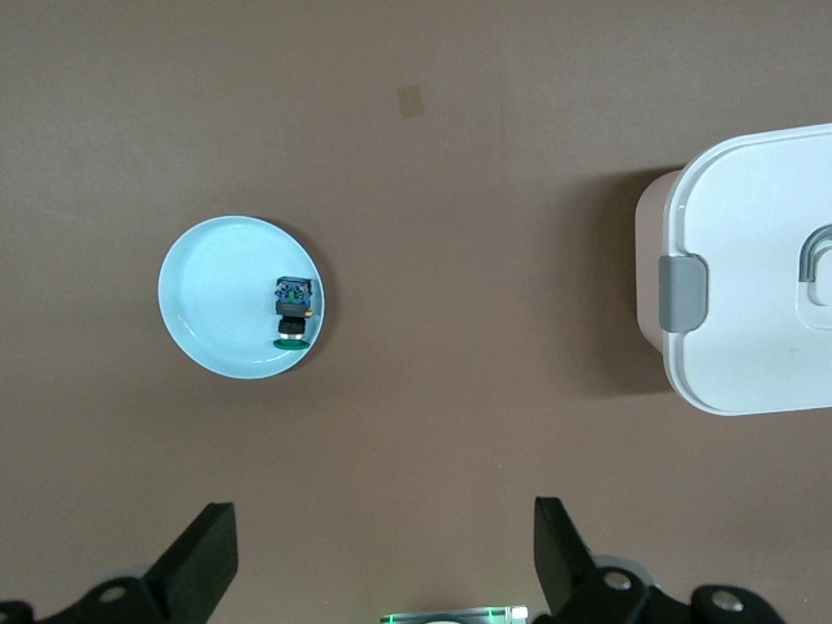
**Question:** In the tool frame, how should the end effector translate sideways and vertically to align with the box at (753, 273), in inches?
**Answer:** Go 11.0 in to the right and 3.0 in up.

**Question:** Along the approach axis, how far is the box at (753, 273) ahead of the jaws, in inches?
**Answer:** 9.8 in ahead.

